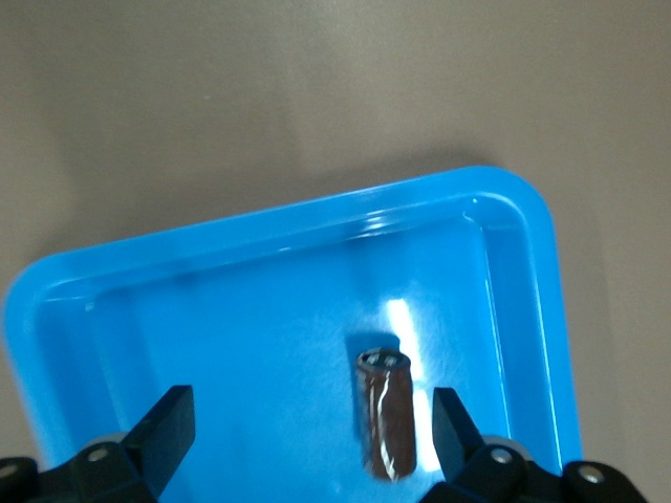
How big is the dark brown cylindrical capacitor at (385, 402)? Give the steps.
Real span ≈ 6.8 cm
Edge pixels: (382, 348), (390, 480)
Apparent span = sqrt((390 - 382)^2 + (480 - 348)^2) = 132 px
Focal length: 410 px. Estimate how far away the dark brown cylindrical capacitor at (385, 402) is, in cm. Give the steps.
Distance = focal length * real span / apparent span = 410 * 6.8 / 132 = 21.1 cm
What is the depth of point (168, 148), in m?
0.208
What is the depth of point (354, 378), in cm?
22.6
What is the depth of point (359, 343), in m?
0.224
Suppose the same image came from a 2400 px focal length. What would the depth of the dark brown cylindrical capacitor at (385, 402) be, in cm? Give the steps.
Distance = focal length * real span / apparent span = 2400 * 6.8 / 132 = 123.6 cm
